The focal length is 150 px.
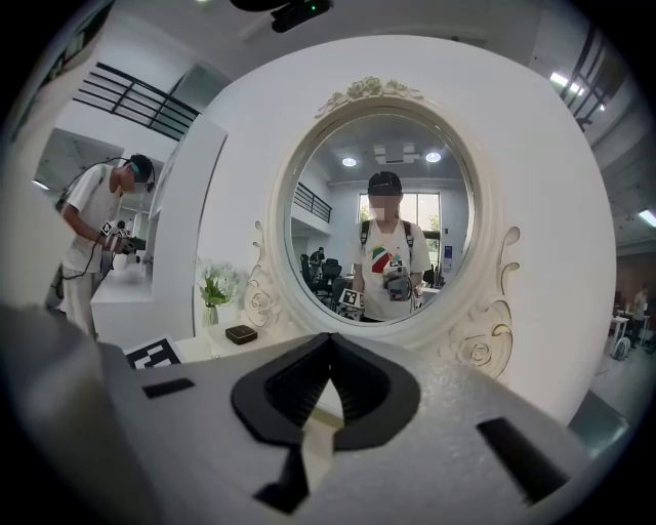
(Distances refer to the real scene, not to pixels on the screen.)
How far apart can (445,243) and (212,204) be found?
100.0cm

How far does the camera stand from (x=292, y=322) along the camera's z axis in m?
0.36

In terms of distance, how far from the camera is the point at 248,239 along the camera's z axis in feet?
1.50

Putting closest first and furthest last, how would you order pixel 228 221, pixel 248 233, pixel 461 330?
1. pixel 461 330
2. pixel 248 233
3. pixel 228 221

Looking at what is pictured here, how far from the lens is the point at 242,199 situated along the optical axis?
51.7cm

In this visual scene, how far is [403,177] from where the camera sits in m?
0.32

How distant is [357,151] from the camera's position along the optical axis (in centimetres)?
37.3

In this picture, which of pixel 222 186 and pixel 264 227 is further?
pixel 222 186

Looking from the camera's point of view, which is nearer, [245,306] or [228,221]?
[245,306]

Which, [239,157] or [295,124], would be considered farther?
[239,157]

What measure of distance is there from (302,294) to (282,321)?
9.5 cm

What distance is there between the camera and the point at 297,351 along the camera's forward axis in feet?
0.26

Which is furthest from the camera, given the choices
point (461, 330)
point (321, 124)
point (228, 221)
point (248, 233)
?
point (228, 221)

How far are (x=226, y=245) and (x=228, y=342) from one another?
392 millimetres

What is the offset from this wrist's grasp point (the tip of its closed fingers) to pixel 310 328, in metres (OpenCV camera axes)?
(-0.037, 0.101, 0.219)

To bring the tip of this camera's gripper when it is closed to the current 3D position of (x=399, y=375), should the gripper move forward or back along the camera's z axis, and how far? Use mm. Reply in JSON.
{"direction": "back", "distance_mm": 52}

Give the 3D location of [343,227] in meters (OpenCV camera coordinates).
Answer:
(0.035, -0.080, 0.374)

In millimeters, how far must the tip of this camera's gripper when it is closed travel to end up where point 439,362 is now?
281

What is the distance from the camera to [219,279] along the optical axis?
0.41 meters

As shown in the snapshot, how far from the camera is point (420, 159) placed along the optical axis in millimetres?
304

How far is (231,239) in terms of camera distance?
0.53 m

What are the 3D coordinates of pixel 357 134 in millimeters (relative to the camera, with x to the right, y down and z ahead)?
(79, -358, 369)

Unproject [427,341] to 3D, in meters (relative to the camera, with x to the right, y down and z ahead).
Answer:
(0.177, 0.148, 0.231)

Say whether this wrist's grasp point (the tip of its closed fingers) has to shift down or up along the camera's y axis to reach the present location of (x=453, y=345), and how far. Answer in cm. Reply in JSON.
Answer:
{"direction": "down", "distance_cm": 10.2}

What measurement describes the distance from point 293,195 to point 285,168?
79mm

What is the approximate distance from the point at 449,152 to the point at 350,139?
26.7cm

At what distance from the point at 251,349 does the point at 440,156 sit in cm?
64.4
